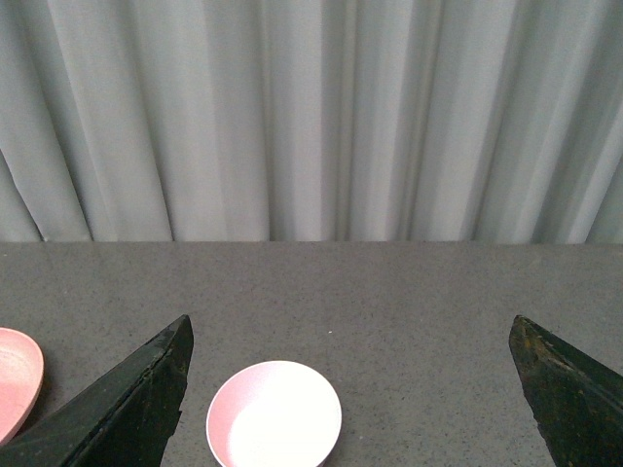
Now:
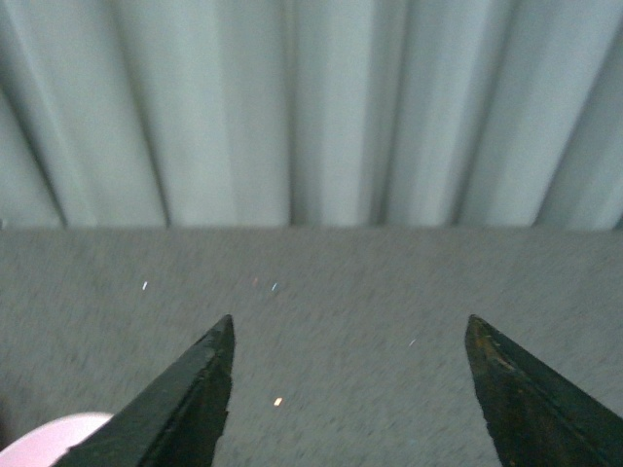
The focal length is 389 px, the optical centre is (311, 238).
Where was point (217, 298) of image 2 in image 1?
[210, 291]
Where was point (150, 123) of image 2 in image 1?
[162, 161]
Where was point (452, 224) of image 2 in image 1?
[398, 239]
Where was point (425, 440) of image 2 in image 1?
[352, 379]
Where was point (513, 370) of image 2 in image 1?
on the gripper
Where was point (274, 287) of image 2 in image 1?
[253, 284]
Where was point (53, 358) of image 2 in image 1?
[87, 331]
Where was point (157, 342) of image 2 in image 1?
[164, 321]
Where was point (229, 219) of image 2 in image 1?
[221, 234]
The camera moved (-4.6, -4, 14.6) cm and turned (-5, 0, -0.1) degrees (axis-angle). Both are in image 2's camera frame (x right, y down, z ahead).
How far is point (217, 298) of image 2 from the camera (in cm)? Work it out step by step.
Match in image 1: (210, 291)
Lens distortion: small
Without the rotation = (210, 291) rotated by (5, 0, 0.1) degrees = (211, 257)
Parallax in y = 257 - 298 = -41 px
Pixels from centre = 257 - 238 = 19 px
Depth = (focal length · move down - pixels from centre · move ahead) / parallax = (389 · (-4) - 19 · 14.6) / (-41) = (-1556 - 277.4) / (-41) = -1833.4 / (-41) = 44.7 cm
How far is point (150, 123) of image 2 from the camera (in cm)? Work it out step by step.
Match in image 1: (162, 161)
Lens distortion: small
Without the rotation = (162, 161) rotated by (5, 0, 0.1) degrees = (159, 125)
Parallax in x = 159 - 150 = 9 px, too small to triangulate
Depth by eye ≈ 45.6 cm
